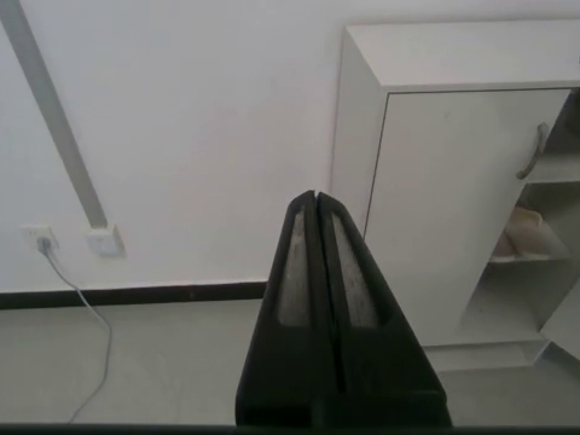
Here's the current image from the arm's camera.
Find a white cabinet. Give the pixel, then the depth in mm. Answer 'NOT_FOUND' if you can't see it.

(429,207), 531 mm

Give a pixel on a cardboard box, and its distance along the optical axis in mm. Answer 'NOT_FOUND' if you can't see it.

NOT_FOUND

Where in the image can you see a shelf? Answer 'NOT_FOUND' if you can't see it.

(557,256)

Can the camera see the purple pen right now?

No

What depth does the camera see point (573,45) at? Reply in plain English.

It's roughly 527 mm from the lens.

